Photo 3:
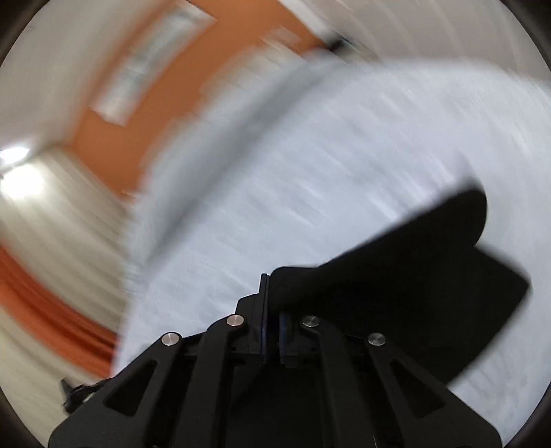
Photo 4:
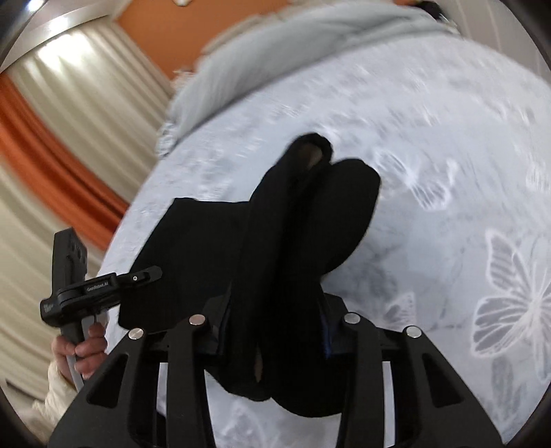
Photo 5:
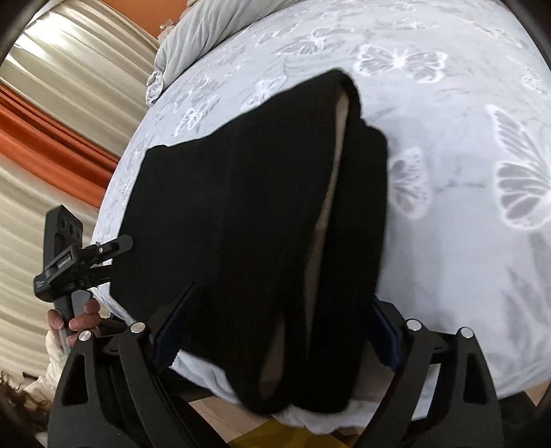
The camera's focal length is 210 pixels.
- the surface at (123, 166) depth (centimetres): 62.2
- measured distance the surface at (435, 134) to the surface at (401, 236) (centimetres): 8.3
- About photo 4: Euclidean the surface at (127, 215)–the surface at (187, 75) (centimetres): 175.6
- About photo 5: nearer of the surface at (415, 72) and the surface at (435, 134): surface at (435, 134)
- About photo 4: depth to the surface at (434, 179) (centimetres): 18.0
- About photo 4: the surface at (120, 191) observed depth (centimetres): 134.1
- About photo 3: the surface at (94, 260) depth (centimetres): 139.9
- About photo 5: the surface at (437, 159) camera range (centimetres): 10.4
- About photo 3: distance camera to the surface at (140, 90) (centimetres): 141.7
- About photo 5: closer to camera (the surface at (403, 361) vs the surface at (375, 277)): surface at (403, 361)
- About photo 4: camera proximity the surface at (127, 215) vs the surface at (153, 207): surface at (153, 207)
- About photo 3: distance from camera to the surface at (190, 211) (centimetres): 91.2
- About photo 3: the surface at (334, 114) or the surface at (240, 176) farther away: surface at (240, 176)
